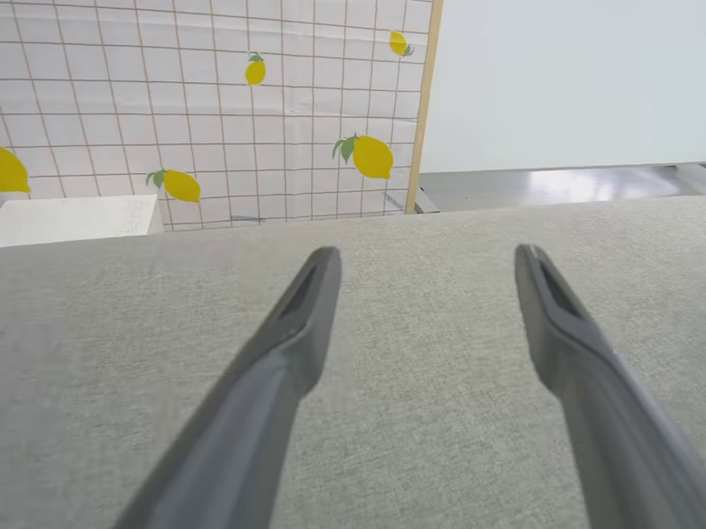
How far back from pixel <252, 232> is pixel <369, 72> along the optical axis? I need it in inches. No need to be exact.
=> 16
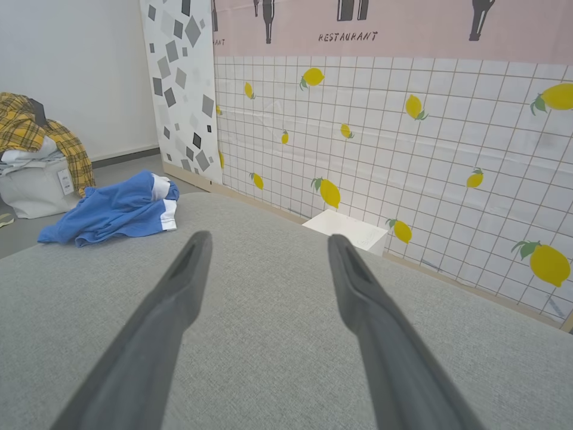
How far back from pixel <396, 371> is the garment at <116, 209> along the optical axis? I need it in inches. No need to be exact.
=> 14
